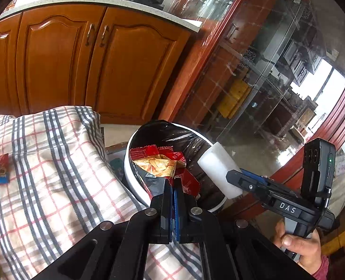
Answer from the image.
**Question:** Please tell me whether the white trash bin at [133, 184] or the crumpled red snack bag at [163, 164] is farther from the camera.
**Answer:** The white trash bin

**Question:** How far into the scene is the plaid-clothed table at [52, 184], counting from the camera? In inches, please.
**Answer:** 5.4 inches

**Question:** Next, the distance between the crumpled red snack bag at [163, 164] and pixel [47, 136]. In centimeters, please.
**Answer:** 21.4 centimeters

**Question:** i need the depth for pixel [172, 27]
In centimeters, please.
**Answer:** 55.6 centimeters

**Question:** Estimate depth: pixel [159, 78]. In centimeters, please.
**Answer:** 75.9 centimeters

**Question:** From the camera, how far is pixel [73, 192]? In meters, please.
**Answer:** 0.150 meters

